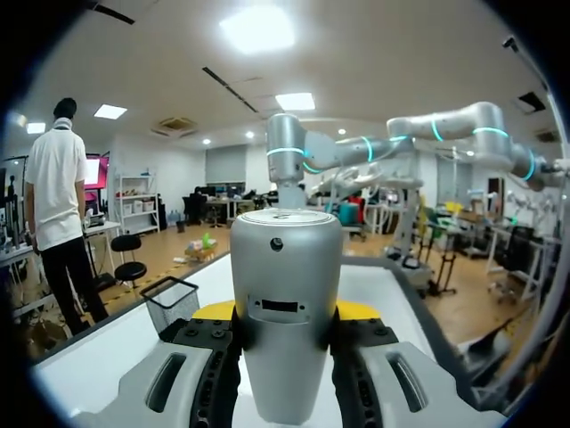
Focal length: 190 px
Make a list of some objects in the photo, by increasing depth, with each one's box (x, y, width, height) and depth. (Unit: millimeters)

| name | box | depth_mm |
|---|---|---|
| black mesh basket | [141, 276, 59, 66] | 246 |
| white storage bin | [133, 201, 10, 12] | 3463 |
| white shelving unit | [115, 175, 44, 60] | 3504 |
| white desk | [366, 204, 35, 31] | 4650 |
| black office chair | [182, 196, 9, 30] | 5056 |
| black office chair | [187, 193, 20, 32] | 5157 |
| black office chair | [209, 205, 14, 23] | 5247 |

